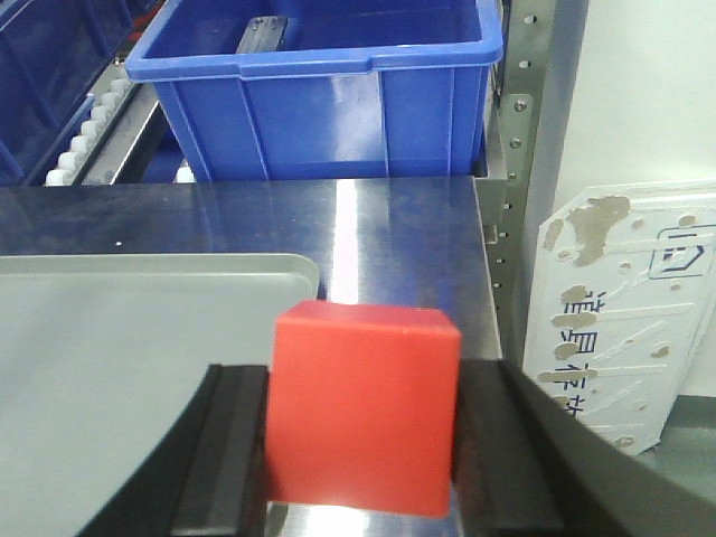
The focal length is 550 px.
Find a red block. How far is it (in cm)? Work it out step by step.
Position in the image: (364, 405)
Opposite edges: (354, 507), (368, 306)
Apparent size = sqrt((368 - 354)^2 + (507 - 306)^2) = 201 px
Actual size ≈ 3.6 cm
Distance from the camera = focal length * actual size / apparent size = 550 * 3.6 / 201 = 9.9 cm
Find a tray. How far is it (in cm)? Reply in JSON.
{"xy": [112, 370], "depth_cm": 40.7}
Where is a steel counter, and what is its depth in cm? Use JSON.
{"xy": [379, 235], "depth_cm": 51.6}
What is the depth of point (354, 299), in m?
0.45
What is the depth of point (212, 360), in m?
0.41
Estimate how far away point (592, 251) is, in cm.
87.0
